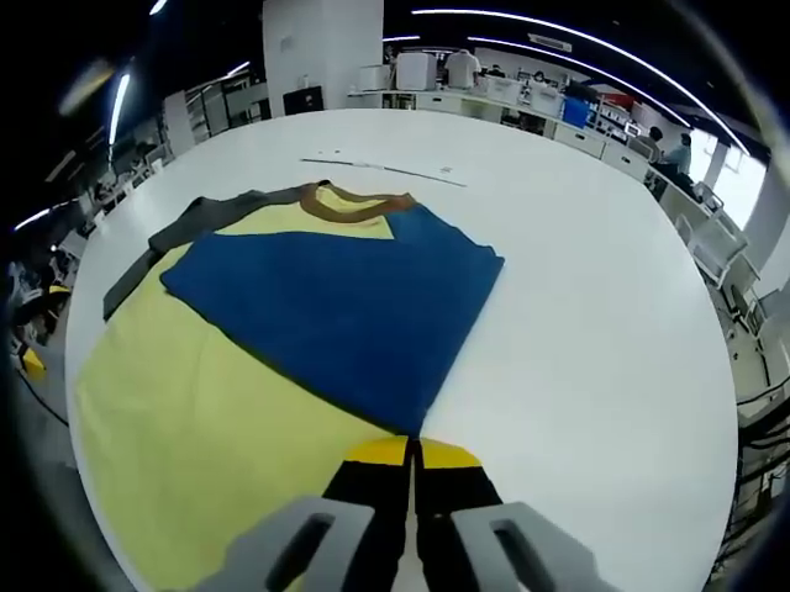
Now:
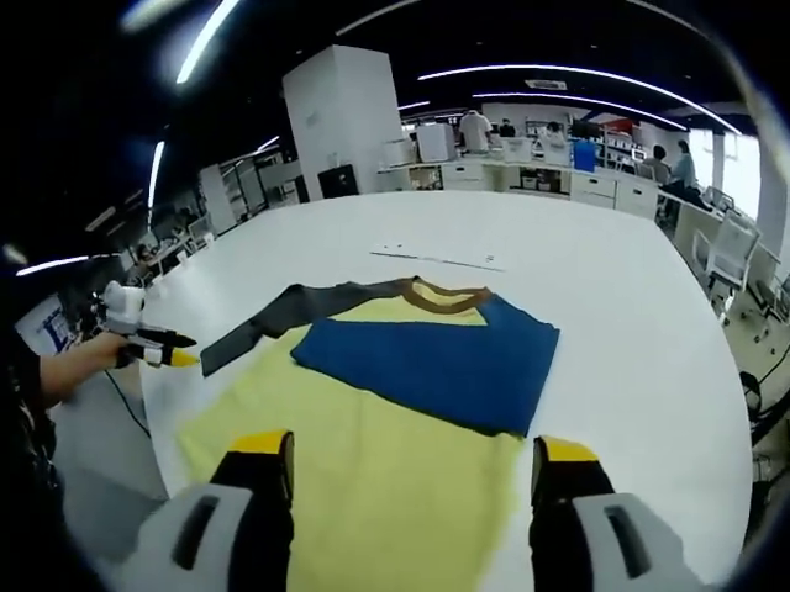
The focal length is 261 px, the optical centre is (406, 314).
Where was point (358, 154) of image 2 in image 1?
[331, 78]
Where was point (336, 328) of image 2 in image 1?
[213, 244]
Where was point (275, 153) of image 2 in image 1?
[245, 77]
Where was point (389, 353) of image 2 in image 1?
[261, 276]
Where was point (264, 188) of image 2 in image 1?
[230, 113]
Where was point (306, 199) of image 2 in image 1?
[267, 118]
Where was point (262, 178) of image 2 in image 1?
[229, 103]
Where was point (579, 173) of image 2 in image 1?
[566, 125]
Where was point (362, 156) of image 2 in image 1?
[334, 80]
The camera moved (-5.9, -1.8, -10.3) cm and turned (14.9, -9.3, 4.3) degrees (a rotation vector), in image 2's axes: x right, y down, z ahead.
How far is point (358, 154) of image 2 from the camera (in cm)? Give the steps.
In image 1: (331, 78)
Lens distortion: too large to triangulate
Depth by eye ~ 251.8 cm
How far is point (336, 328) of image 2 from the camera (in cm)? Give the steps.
In image 1: (213, 244)
Lens distortion: too large to triangulate
Depth by eye ~ 33.7 cm
